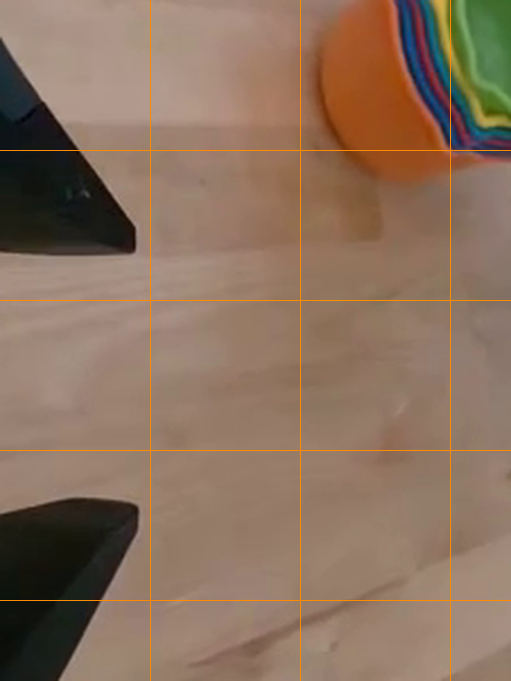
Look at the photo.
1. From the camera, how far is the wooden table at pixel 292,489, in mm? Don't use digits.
Two hundred seventy-nine millimetres.
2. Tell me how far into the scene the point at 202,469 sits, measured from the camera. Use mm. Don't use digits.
Two hundred fifty-eight millimetres.
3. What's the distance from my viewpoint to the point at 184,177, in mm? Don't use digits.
Two hundred sixty-two millimetres.
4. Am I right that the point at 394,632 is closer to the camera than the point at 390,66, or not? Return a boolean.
False
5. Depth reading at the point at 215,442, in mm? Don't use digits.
Two hundred sixty-two millimetres.
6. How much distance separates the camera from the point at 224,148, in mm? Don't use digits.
Two hundred seventy-three millimetres.
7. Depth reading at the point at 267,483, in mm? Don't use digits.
Two hundred seventy-three millimetres.
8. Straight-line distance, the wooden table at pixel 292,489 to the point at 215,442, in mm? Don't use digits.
Thirty-nine millimetres.
